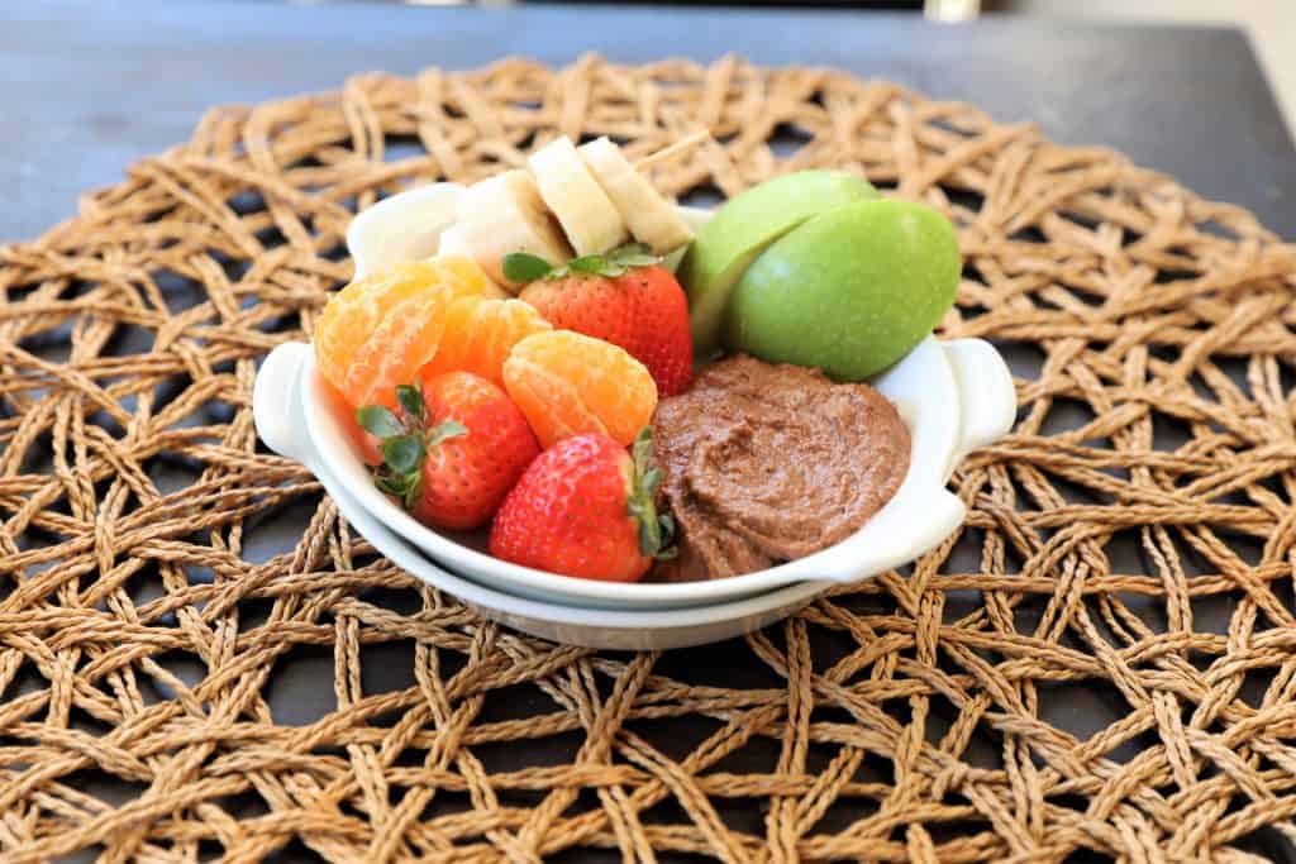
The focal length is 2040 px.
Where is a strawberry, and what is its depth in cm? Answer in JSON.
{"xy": [615, 306], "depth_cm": 52.5}
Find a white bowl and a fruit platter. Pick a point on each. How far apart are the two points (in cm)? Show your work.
White bowl: pixel (876, 547), depth ≈ 46.9 cm
Fruit platter: pixel (638, 396), depth ≈ 50.2 cm
Offset across the image ≈ 6.5 cm
Depth offset = 50.2 - 46.9 = 3.3 cm
Distance = √(offset across the image² + depth offset²) = √(6.5² + 3.3²) = 7.3 cm
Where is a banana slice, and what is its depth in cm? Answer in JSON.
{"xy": [506, 223], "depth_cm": 53.9}
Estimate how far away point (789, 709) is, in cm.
49.3
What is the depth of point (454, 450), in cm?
48.6
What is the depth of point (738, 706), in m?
0.49
